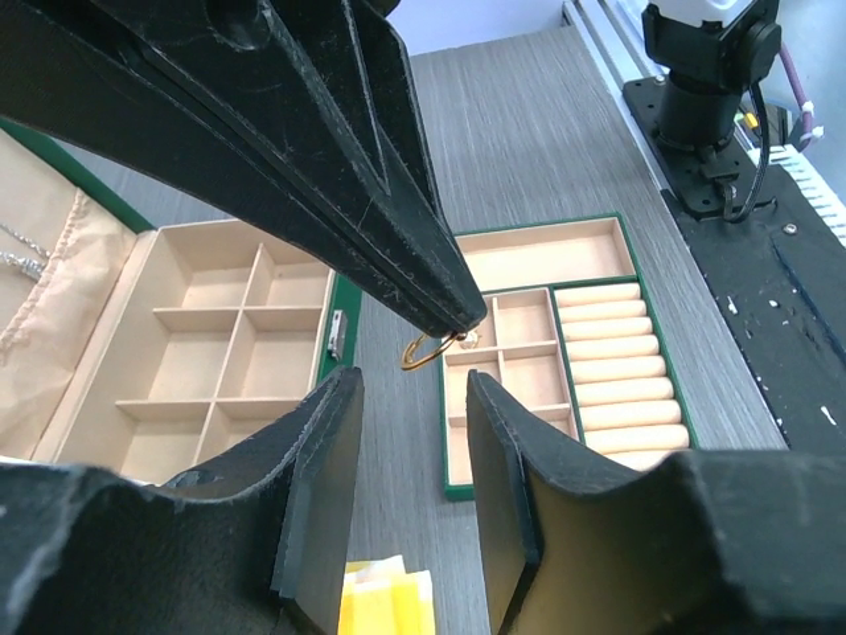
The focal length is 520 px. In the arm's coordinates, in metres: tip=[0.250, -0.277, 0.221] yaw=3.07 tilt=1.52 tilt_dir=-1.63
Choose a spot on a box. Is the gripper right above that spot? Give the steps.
Box: pixel (571, 340)
Going straight down, the gripper lands at: (412, 383)
Gap right in the picture: about 0.074 m
Gap up in the picture: about 0.132 m
Picture right, in the arm's axes = (cos(yaw), sin(yaw)) = (cos(3.07), sin(3.07)) = (-0.997, 0.072)
Picture up, in the arm's axes = (-sin(yaw), cos(yaw)) = (-0.072, -0.997)
Move = gap right * picture right + gap up * picture up = 0.074 * (-0.997, 0.072) + 0.132 * (-0.072, -0.997) = (-0.083, -0.126) m
New position = tip + move = (0.250, -0.277) + (-0.083, -0.126) = (0.167, -0.403) m
Length of the move = sqrt((-0.083)^2 + (-0.126)^2) = 0.151 m
Lined up (within 0.02 m)? 0.151 >= 0.02, so no
